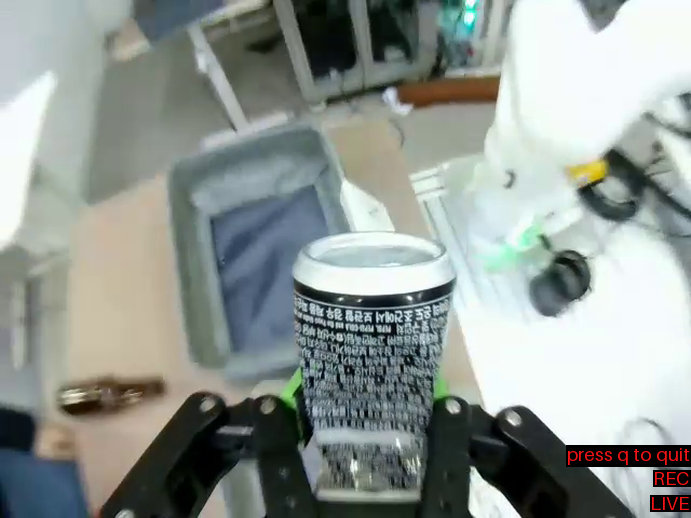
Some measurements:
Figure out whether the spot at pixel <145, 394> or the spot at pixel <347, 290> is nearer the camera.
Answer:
spot at pixel <347, 290>
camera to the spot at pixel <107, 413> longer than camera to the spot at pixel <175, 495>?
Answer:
Yes.
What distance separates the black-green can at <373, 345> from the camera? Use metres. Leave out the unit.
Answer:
0.095
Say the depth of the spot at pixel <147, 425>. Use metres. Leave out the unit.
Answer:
0.420
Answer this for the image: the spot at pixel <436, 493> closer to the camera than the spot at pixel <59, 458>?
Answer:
Yes.
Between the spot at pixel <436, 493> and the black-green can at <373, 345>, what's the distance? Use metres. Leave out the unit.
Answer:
0.039
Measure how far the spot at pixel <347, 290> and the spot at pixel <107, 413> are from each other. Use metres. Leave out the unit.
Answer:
0.499
